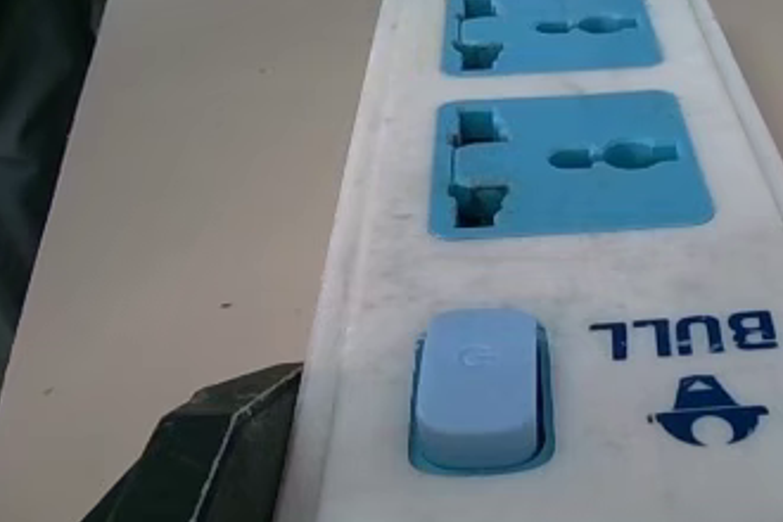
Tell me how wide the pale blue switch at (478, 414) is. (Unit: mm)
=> Roughly 11 millimetres.
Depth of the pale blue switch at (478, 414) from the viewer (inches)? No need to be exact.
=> The depth is 3 inches.
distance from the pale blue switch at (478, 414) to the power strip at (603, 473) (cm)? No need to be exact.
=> The distance is about 1 centimetre.
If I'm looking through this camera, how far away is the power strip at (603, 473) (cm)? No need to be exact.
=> The depth is 8 centimetres.
